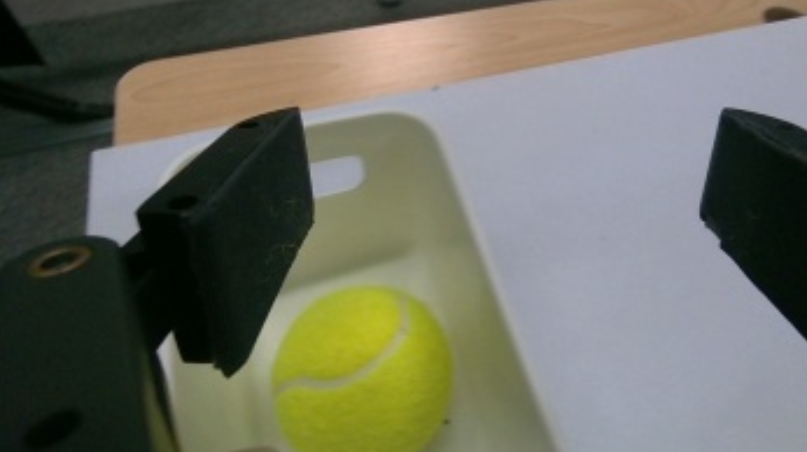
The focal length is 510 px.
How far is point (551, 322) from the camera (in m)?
0.241
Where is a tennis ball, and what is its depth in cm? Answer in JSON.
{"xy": [365, 357], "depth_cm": 17.3}
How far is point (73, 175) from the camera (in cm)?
104.5
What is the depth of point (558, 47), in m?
0.406
